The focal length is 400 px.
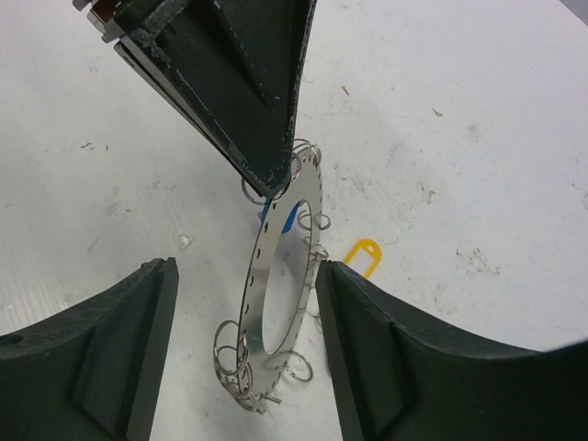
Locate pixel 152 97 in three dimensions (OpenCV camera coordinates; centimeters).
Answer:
(-12.3, -10.7, 33.5)

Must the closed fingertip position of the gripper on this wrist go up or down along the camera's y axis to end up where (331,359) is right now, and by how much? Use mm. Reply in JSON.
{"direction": "down", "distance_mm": 27}

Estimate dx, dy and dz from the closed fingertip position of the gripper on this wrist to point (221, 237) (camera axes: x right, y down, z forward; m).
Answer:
(-0.036, -0.005, 0.145)

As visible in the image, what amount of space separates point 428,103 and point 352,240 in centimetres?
17.8

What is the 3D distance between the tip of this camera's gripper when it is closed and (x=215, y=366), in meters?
0.132

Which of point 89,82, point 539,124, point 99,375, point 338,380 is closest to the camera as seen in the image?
point 99,375

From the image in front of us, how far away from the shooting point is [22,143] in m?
0.290

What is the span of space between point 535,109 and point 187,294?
39.4 cm

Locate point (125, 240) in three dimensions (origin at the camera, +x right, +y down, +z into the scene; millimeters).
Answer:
(-121, 14, 276)

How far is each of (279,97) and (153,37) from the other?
0.165ft

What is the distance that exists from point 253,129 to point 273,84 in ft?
0.054

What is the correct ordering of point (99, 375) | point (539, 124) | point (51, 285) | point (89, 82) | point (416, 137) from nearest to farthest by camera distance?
point (99, 375) → point (51, 285) → point (89, 82) → point (416, 137) → point (539, 124)

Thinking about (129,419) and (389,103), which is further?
(389,103)

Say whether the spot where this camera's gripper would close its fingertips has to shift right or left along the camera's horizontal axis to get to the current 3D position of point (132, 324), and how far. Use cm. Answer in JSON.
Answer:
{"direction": "left", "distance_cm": 2.2}

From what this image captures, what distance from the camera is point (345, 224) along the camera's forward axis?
0.321 m

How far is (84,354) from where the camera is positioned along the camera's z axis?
6.7 centimetres

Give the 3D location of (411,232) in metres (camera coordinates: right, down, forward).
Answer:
(0.093, 0.010, 0.331)

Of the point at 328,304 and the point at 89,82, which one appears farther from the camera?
the point at 89,82

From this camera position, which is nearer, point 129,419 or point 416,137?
point 129,419

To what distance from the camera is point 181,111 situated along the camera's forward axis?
0.136 metres

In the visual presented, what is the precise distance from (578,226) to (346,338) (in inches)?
13.93

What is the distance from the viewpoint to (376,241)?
1.052 feet

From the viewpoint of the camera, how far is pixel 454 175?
0.369 meters

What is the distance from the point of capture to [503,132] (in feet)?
1.333

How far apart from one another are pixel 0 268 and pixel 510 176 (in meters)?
0.422

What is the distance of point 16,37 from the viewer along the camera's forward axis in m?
0.332

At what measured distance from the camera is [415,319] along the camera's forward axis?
0.092 meters
